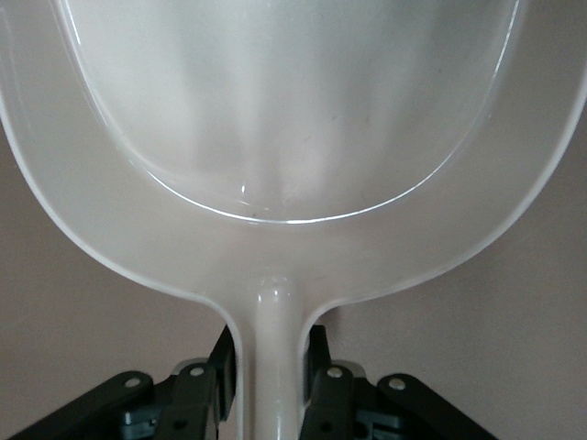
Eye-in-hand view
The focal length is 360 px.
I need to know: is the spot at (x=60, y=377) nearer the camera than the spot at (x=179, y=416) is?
no
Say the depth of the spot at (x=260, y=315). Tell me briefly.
It's about 0.148 metres away.
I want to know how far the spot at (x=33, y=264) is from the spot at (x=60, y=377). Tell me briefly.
roughly 0.087 metres
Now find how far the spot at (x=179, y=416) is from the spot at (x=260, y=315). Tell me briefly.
Somewhere around 0.062 metres.
